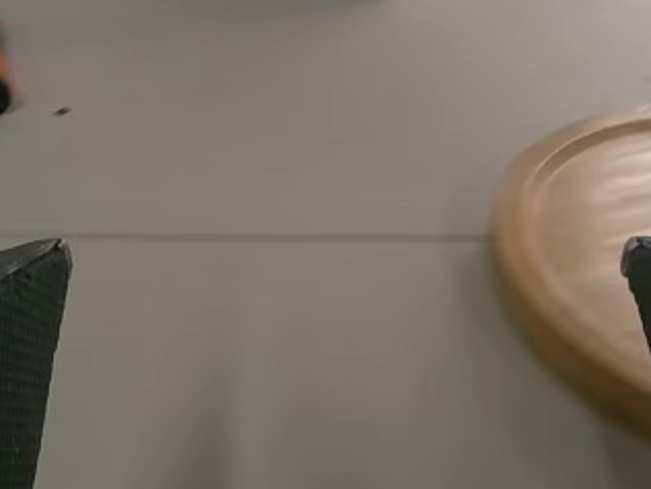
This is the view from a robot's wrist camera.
camera to the surface at (183, 475) distance pls
Answer: 15.4 centimetres
Compute the depth of the surface at (337, 288) in camera coordinates.
Answer: 19.8 centimetres
How far into the scene is the surface at (557, 124), counting from the camera?
Answer: 26.1 centimetres
Range to the surface at (212, 261)?
Answer: 20.9 centimetres
Let me know whether the surface at (426, 393) is farther from the camera than 8.7 centimetres. Answer yes or no.
Answer: yes
Of the surface at (576, 298) and the surface at (608, 107), is the latter farther from the camera? Answer yes or no.
Answer: yes
